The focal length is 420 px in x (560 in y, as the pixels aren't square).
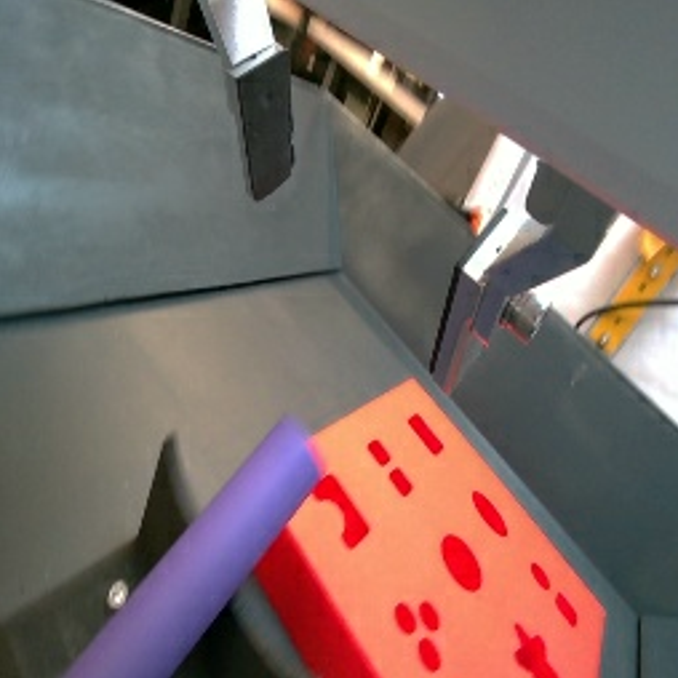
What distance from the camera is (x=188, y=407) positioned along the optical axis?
1.124ft

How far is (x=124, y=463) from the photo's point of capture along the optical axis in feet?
0.935

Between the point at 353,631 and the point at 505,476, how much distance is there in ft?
1.133

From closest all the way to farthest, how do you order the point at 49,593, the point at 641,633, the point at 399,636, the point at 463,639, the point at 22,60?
1. the point at 49,593
2. the point at 399,636
3. the point at 463,639
4. the point at 22,60
5. the point at 641,633

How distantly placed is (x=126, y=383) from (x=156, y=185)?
16.1cm

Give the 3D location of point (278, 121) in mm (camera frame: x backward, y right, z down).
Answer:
(-153, -22, -60)

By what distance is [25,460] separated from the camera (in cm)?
25.4

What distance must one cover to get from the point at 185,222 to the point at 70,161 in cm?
11.0

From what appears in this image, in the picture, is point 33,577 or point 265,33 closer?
point 265,33

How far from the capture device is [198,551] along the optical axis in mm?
185

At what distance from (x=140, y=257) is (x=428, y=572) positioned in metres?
0.321

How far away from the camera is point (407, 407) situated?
40.7cm

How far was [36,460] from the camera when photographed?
0.843 ft

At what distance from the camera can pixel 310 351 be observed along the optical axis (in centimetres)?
47.8

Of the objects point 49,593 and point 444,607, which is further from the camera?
point 444,607

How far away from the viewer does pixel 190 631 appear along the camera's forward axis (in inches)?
7.03

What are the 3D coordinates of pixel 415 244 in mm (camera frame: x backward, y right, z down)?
(-595, 108, -101)

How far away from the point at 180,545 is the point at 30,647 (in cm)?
8.6

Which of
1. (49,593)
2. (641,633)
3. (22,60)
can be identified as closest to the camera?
(49,593)

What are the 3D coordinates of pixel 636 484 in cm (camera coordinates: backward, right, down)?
(-47.3, 33.7, 12.4)

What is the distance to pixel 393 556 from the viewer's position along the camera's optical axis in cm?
28.5

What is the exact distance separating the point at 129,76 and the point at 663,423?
2.038 ft

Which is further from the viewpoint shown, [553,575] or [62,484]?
[553,575]
